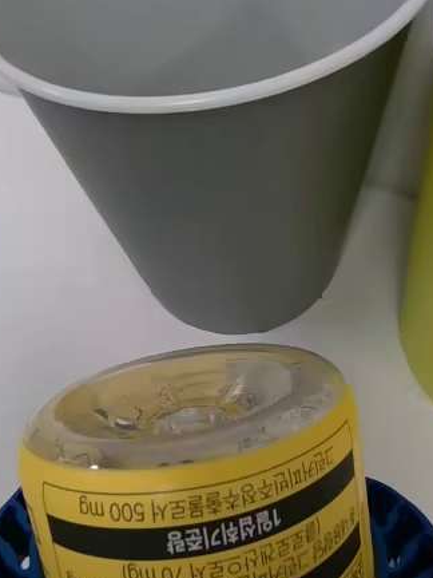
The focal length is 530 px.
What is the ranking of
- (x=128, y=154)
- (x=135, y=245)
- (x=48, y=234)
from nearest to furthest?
1. (x=128, y=154)
2. (x=135, y=245)
3. (x=48, y=234)

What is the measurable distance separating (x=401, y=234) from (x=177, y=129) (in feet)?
0.909

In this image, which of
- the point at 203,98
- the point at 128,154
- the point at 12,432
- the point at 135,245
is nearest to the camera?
the point at 203,98

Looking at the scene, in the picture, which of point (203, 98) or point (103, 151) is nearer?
point (203, 98)

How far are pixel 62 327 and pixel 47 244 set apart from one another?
85 millimetres

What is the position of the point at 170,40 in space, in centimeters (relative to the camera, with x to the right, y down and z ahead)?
(-3.0, -16.1, 34.4)

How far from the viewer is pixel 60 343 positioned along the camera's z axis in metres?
0.397

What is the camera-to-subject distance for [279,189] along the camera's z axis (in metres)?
0.231

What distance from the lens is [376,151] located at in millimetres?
413

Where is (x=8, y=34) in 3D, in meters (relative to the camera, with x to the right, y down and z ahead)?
(-0.097, -0.119, 0.246)

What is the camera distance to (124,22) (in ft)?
1.053

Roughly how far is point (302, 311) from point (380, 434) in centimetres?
10.0

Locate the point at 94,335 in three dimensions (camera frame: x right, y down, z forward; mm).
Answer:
(-93, 35, 397)

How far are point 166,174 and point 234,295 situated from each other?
0.128m

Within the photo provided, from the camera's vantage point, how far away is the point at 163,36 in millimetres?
341

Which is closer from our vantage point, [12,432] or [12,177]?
[12,432]

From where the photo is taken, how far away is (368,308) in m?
0.383

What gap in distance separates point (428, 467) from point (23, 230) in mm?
368

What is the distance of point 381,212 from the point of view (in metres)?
0.425

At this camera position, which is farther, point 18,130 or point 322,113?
point 18,130

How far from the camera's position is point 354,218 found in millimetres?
425

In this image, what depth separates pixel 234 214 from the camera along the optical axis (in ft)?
0.798

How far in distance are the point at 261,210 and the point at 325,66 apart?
81 mm
